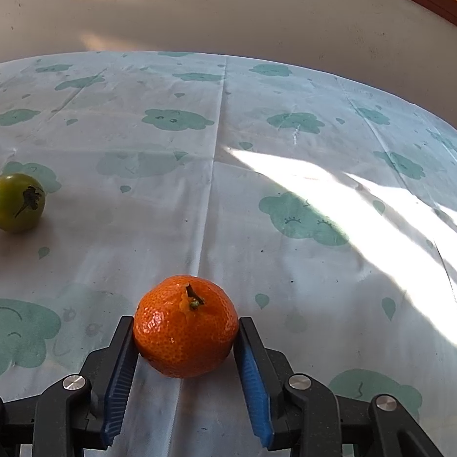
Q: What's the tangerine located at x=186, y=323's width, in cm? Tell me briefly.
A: About 3.7 centimetres, judging by the image.
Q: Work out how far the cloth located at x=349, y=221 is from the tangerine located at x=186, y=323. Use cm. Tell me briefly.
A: Close to 14.4 centimetres.
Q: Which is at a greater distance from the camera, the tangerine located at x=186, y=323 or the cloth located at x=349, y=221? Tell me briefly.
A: Probably the cloth.
